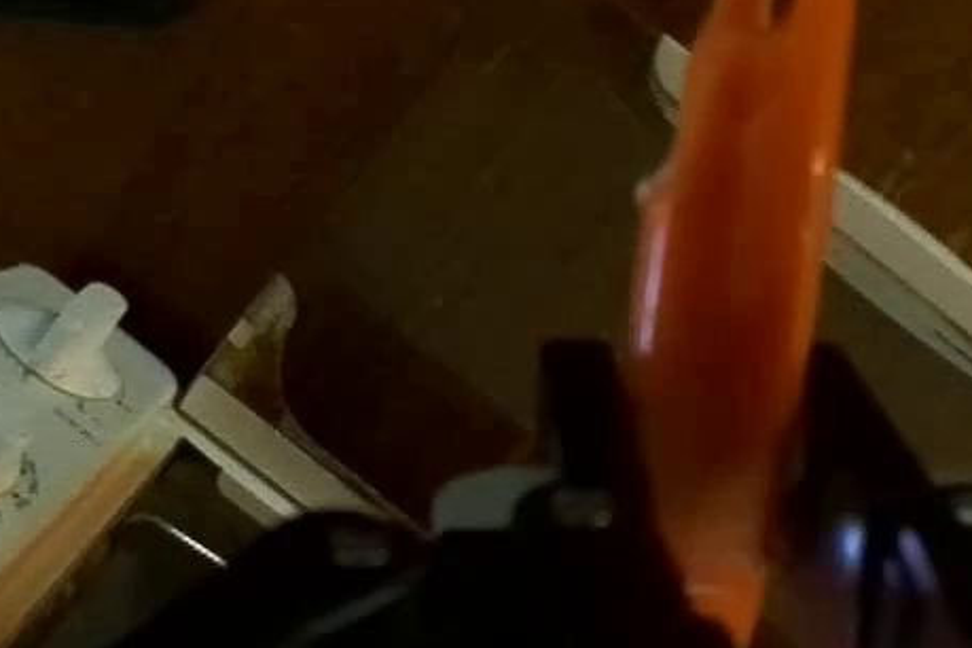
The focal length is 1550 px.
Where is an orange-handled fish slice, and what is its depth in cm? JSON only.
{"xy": [735, 217], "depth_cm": 15.2}
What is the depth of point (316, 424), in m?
0.49
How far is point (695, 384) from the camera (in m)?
0.15
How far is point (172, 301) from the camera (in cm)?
49.2
